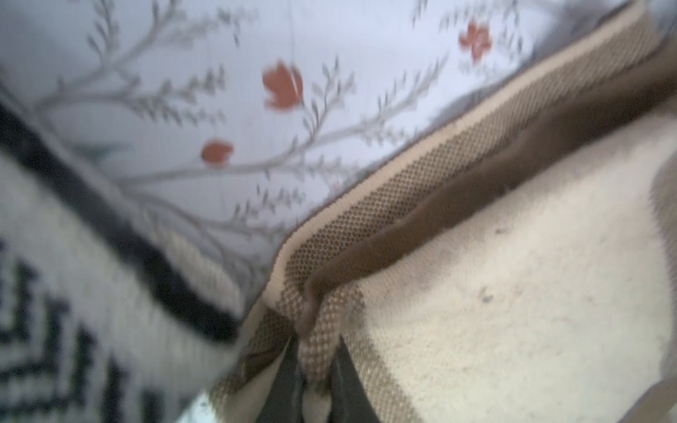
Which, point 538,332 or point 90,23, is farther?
point 538,332

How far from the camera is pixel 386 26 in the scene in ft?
0.273

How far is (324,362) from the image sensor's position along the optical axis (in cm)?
7.4

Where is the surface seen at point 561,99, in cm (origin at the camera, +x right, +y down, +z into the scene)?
(9.2, -4.0, 9.2)

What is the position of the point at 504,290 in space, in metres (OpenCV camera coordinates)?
(0.070, 0.029, 0.092)

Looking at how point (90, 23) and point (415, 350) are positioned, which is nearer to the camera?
point (90, 23)

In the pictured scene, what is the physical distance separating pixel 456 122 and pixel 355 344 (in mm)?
86

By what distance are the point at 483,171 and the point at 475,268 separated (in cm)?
3.5

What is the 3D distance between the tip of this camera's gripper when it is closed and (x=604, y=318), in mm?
118

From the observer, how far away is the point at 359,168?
0.088 m

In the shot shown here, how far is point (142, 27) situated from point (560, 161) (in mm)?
154

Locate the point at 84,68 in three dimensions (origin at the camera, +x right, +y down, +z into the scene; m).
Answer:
(-0.073, -0.041, 0.072)

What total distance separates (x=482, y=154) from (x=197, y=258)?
4.40 inches

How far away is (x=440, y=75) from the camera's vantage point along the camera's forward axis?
0.088 m

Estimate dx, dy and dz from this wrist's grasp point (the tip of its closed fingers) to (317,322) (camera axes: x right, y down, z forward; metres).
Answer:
(-0.002, -0.016, -0.017)

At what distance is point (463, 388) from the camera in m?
0.097

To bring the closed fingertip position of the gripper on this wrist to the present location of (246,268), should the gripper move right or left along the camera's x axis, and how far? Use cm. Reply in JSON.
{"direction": "left", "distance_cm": 2.8}

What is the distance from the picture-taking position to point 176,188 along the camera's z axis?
8.0cm

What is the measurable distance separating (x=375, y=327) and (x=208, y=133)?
8.8cm

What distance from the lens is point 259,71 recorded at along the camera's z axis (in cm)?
7.9

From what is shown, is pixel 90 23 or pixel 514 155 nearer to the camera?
pixel 90 23

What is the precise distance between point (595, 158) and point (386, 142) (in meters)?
0.083

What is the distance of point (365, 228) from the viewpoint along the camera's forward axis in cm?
9.0

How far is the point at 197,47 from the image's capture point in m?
0.076
